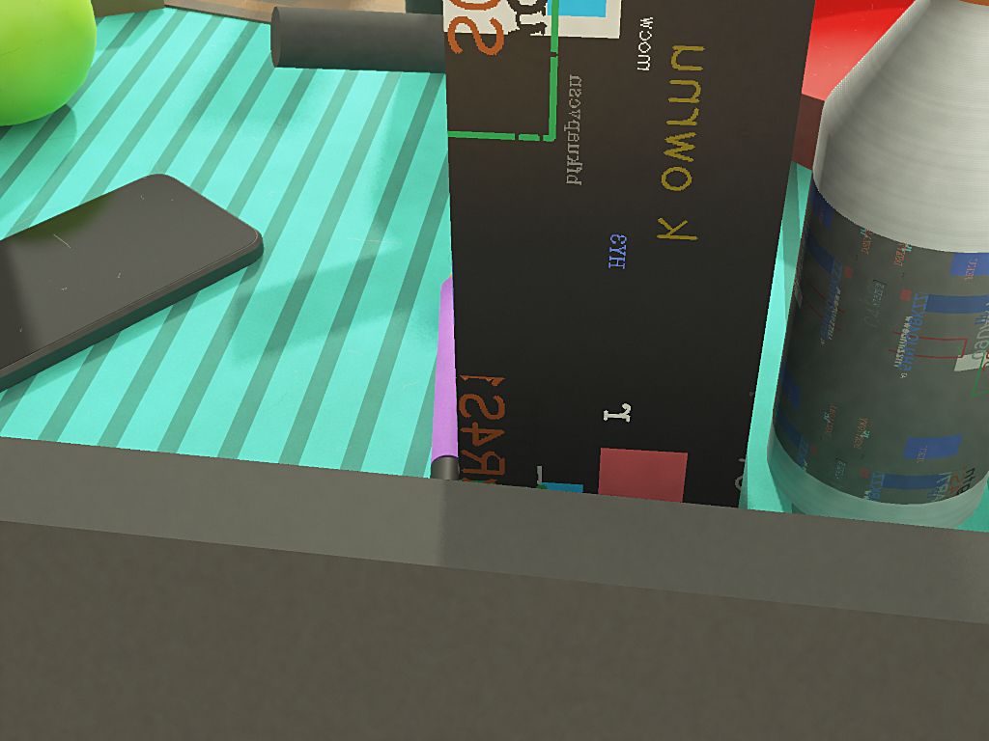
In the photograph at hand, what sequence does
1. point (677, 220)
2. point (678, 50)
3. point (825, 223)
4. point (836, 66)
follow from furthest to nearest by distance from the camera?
point (836, 66), point (825, 223), point (677, 220), point (678, 50)

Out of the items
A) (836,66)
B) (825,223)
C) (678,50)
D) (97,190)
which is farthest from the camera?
(836,66)

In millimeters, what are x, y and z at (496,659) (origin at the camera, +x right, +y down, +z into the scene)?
(0, 49, 231)

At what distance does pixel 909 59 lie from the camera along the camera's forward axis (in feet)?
1.03

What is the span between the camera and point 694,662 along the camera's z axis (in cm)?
22.4

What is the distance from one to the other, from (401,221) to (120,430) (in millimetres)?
144

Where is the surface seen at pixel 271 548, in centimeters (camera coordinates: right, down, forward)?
(-3.7, 2.9, 22.2)

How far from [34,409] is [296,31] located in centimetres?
16.2

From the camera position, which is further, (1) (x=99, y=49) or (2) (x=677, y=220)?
(1) (x=99, y=49)

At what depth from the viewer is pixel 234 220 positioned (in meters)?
0.50

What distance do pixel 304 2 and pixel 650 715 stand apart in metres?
0.50

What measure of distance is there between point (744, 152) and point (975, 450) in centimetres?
17.0

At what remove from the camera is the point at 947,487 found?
1.223 ft

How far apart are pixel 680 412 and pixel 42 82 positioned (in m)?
0.37

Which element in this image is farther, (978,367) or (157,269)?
(157,269)

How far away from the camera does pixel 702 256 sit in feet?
0.82

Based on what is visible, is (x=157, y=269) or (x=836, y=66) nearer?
(x=157, y=269)

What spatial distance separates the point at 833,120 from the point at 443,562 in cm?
17.3

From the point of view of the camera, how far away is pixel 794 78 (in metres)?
0.23

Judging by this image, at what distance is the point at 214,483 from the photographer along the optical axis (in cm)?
23.4

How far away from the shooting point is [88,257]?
48.2 cm

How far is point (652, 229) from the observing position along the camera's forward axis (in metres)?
0.25

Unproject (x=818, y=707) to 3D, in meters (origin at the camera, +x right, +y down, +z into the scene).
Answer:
(0.054, 0.057, 0.227)
